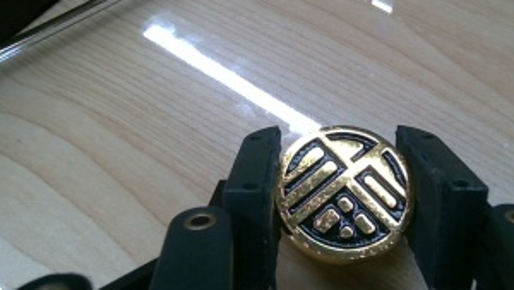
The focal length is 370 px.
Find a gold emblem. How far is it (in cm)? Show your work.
Pixel: (343, 199)
Opposite edges: (326, 127), (359, 257)
Span in pixels = √((359 − 326)² + (257 − 127)²) = 134 px
Actual span ≈ 2.8 cm
Depth = focal length × actual span ÷ span in pixels = 370 × 2.8 ÷ 134 = 7.7 cm
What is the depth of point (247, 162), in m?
0.079
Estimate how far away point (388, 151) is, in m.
0.081
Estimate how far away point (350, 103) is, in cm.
13.2
